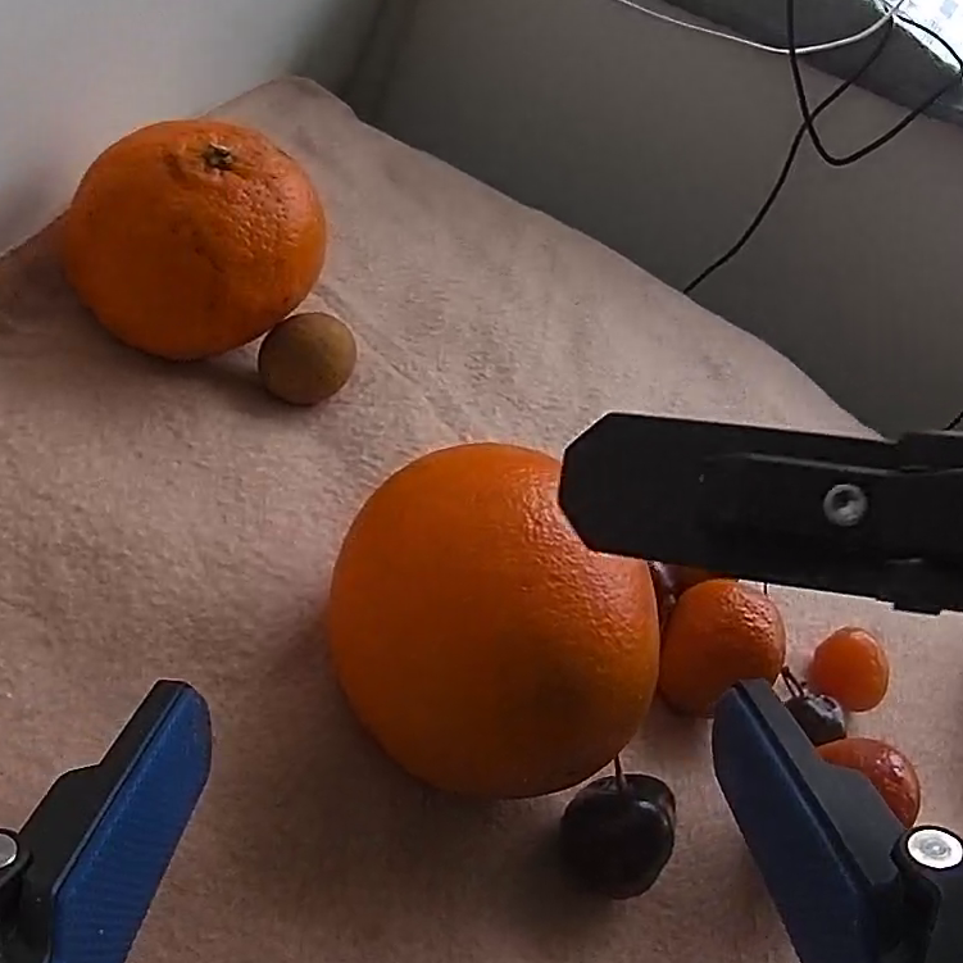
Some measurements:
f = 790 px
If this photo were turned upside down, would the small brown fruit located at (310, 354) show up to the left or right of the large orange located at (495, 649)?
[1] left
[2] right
[2]
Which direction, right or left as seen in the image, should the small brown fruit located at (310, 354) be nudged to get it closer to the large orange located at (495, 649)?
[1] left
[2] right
[2]
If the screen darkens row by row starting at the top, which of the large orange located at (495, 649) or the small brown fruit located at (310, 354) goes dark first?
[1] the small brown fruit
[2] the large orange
[1]
